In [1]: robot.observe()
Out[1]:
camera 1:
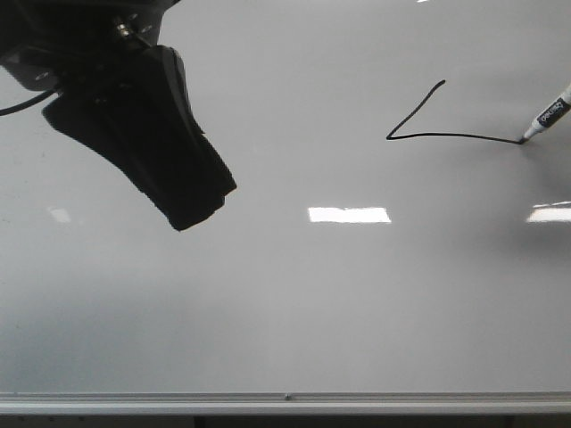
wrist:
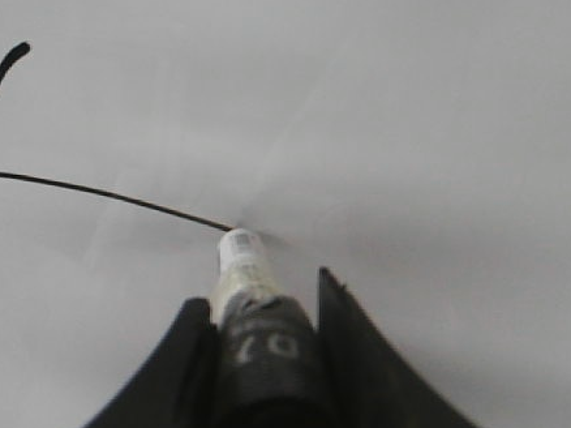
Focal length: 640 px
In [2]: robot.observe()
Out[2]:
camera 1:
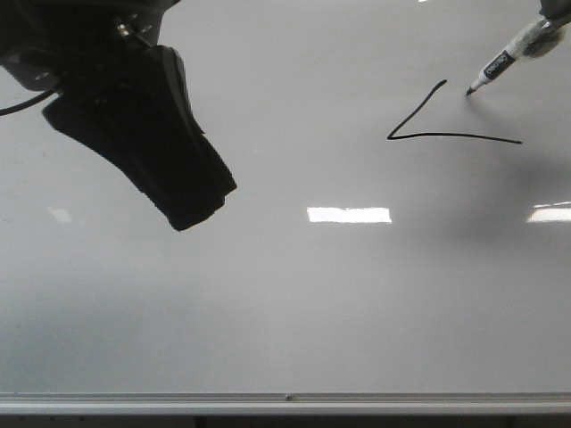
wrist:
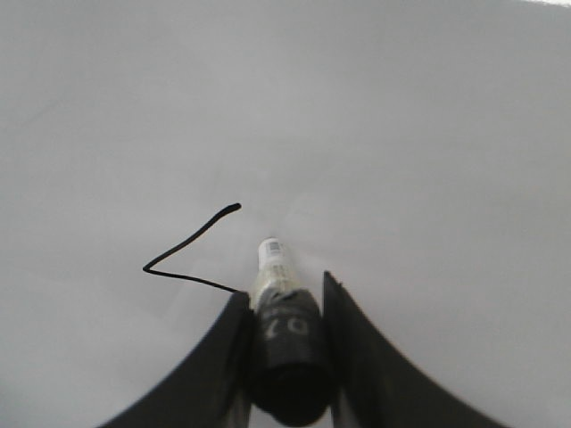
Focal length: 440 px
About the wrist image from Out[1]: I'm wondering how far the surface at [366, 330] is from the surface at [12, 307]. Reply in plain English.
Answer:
It's about 24.2cm.
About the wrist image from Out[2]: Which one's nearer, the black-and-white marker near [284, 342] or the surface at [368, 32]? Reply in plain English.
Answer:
I'd say the black-and-white marker near [284, 342].
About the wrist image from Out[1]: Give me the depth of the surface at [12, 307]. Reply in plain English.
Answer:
It's roughly 30.2cm from the lens.
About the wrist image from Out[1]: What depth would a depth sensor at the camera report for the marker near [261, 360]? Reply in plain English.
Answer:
It's roughly 10.3cm from the lens.
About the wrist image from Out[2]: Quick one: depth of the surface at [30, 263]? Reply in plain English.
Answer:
29.1cm.
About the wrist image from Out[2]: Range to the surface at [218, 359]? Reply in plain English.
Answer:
Its depth is about 8.3cm.
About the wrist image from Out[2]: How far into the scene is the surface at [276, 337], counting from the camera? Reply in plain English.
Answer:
About 9.4cm.
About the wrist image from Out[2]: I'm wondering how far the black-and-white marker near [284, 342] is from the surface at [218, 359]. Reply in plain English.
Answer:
~1.5cm
